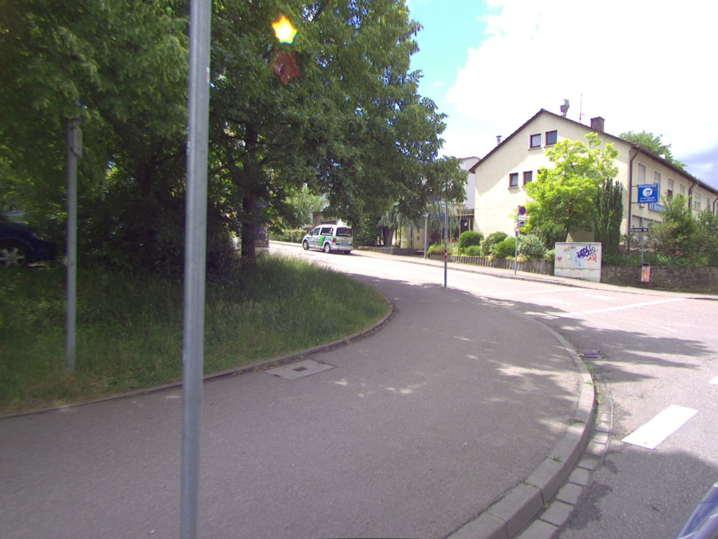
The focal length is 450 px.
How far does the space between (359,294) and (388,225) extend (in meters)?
23.6

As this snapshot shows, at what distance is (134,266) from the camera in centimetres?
897

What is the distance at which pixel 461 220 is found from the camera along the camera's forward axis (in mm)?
34428

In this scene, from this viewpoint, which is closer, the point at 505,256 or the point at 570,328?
the point at 570,328

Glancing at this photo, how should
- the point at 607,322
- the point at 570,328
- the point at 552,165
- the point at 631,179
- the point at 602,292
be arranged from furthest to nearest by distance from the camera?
the point at 552,165 → the point at 631,179 → the point at 602,292 → the point at 607,322 → the point at 570,328

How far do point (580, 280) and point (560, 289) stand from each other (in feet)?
14.1

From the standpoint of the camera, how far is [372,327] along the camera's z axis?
25.0 ft

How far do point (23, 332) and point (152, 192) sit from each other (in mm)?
4218

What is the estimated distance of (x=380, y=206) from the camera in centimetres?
1267

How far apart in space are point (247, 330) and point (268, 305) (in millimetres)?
1989

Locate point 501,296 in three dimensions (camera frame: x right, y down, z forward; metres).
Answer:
(4.27, 0.77, 13.30)

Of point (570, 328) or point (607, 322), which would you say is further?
point (607, 322)

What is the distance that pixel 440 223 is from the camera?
31195 mm

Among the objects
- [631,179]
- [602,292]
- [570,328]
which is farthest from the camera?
[631,179]

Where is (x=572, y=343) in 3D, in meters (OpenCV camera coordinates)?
(3.80, 1.26, 7.82)

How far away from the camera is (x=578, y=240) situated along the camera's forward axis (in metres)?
21.4

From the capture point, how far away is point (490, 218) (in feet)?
101

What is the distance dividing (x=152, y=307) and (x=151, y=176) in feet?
9.88

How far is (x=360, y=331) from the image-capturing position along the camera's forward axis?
23.6ft

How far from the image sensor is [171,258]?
30.3 ft

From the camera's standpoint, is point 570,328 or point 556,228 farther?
point 556,228

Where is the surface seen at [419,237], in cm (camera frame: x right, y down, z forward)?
(506, -256, 3693)

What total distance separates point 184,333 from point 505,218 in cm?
2696
